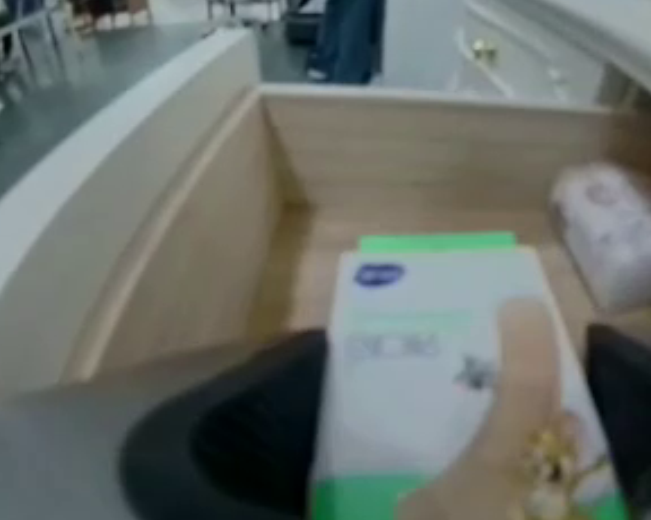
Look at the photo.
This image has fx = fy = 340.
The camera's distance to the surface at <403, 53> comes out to 39 in.
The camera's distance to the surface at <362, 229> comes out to 8 in.
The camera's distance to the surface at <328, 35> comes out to 56 in.
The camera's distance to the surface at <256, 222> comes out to 7 in.
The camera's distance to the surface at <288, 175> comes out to 8 in.
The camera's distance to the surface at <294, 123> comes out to 7 in.
